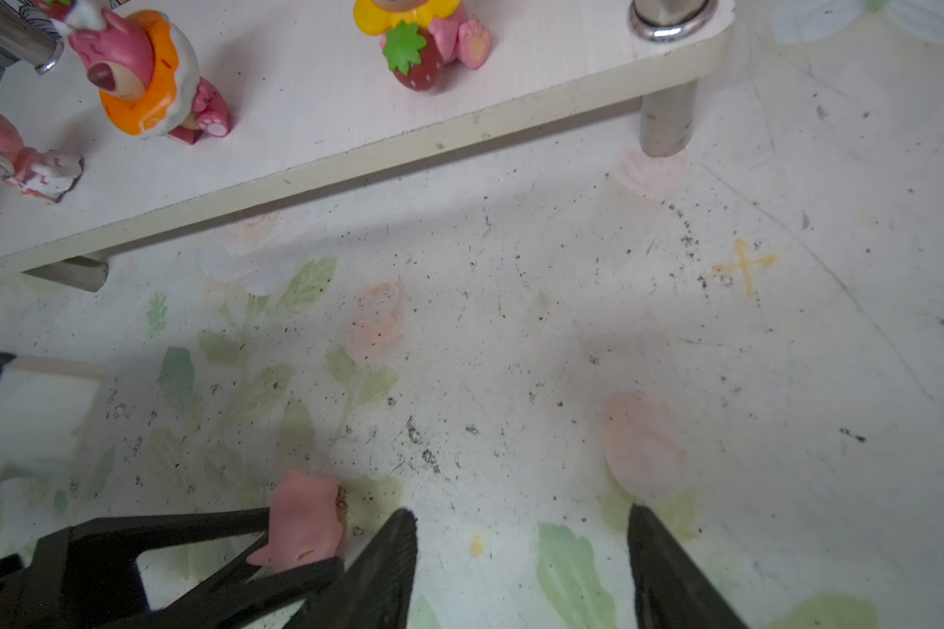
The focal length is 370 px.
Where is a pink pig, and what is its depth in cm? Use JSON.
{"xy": [307, 530], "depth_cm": 17.8}
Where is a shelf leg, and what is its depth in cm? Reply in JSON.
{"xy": [79, 273], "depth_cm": 30.2}
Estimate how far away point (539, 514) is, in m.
0.169
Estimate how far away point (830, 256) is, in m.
0.162
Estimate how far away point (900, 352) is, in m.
0.146
